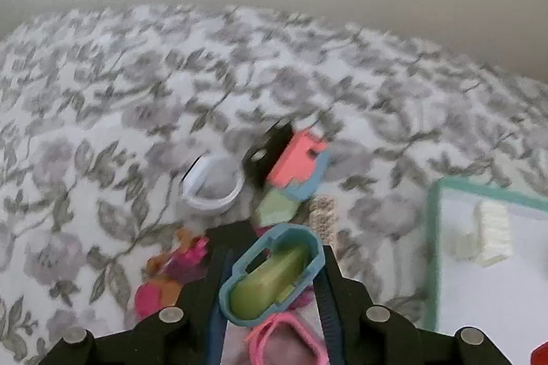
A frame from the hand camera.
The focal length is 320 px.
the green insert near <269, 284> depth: 10 cm
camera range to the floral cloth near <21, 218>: 27 cm
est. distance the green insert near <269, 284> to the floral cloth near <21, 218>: 32 cm
